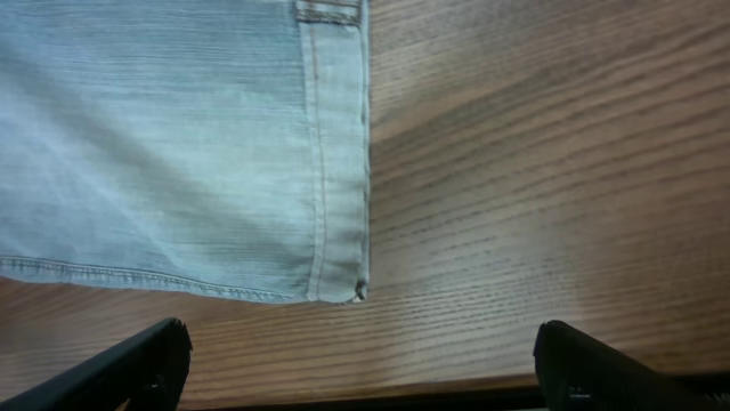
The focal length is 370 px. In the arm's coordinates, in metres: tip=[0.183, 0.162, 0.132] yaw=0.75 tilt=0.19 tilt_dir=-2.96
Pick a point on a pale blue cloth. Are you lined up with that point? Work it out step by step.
Pale blue cloth: pixel (184, 153)
Going straight down, the gripper lands at: (399, 187)
Gap right in the image ≈ -0.143 m
Gap up in the image ≈ 0.016 m
Image right, in the arm's axes = (cos(yaw), sin(yaw)) = (cos(0.75), sin(0.75)) = (0.732, 0.682)
Image up, in the arm's axes = (-sin(yaw), cos(yaw)) = (-0.682, 0.732)
Move = gap right × image right + gap up × image up = -0.143 × (0.732, 0.682) + 0.016 × (-0.682, 0.732) = (-0.116, -0.086) m
New position = tip + move = (0.183, 0.162) + (-0.116, -0.086) = (0.067, 0.076) m
Length of the move = √((-0.116)² + (-0.086)²) = 0.144 m
Lined up (within 0.02 m)? 0.144 ≥ 0.02, so no
